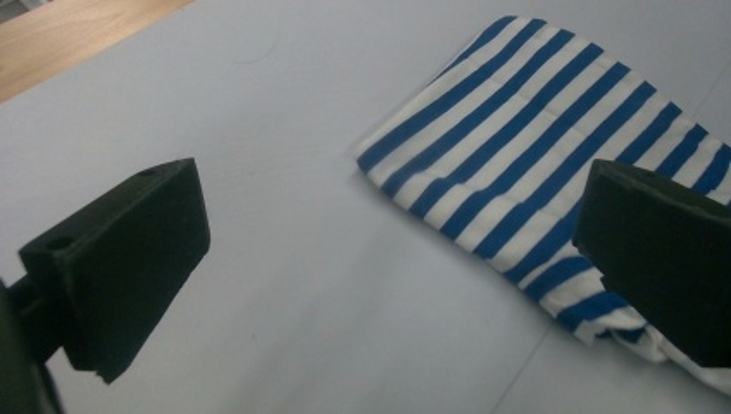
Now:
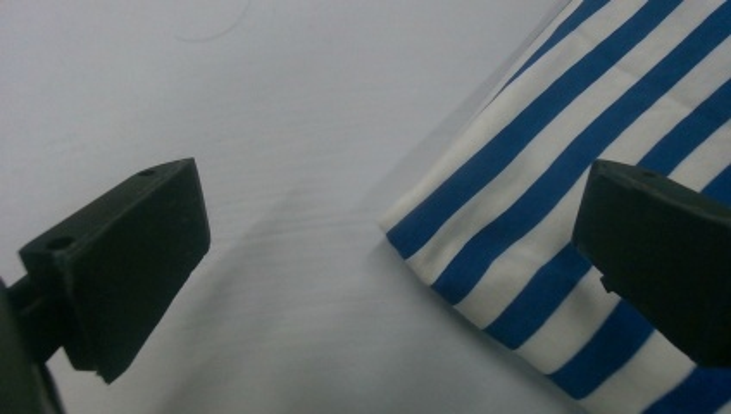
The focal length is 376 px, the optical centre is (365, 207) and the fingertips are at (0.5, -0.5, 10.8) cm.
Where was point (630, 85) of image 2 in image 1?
[524, 104]
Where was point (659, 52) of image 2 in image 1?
[538, 86]
